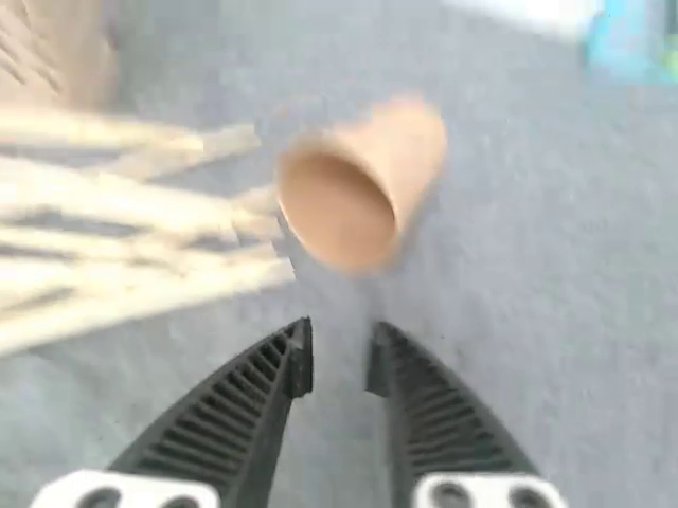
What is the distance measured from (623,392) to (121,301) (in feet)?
0.906

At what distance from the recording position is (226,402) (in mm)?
93

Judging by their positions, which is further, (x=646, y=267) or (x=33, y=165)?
(x=646, y=267)

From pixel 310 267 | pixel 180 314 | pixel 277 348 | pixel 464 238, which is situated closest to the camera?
pixel 277 348

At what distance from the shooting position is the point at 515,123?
0.370 m

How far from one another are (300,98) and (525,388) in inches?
8.96

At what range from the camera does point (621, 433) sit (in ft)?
0.861

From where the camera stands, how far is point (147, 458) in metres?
0.077

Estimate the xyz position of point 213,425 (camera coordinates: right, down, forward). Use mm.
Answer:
(-25, 31, 87)

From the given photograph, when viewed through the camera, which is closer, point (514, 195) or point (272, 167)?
point (272, 167)

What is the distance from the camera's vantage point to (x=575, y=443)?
0.252 meters

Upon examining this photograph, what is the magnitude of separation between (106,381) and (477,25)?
400mm

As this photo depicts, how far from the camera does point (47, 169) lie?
241mm

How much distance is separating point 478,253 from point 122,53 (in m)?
0.253

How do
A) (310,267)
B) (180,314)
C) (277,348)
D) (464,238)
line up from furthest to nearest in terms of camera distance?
(464,238) → (310,267) → (180,314) → (277,348)

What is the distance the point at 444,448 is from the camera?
84 millimetres

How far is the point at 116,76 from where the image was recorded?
288mm

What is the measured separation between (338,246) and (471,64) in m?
0.228

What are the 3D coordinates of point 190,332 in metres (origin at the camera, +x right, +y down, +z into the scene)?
(-0.076, 0.037, 0.228)

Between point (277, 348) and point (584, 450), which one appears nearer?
point (277, 348)

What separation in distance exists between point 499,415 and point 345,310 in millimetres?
96

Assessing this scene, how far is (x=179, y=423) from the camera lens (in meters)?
0.086

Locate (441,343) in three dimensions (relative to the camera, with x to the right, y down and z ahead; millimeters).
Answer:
(50, 48, 259)
